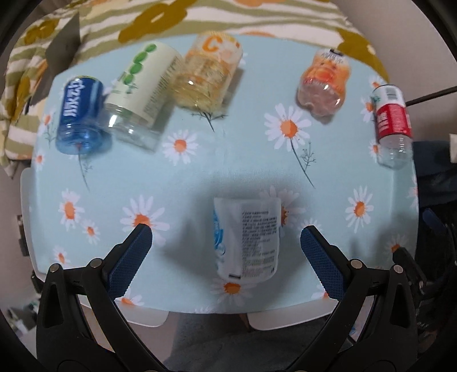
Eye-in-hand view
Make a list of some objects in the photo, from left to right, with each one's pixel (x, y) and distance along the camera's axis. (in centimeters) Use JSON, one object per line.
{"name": "green white bottle", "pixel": [132, 107], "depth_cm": 13.7}
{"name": "orange drink bottle", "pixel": [210, 64], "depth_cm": 14.3}
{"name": "white plastic bottle", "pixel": [246, 239], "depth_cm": 13.0}

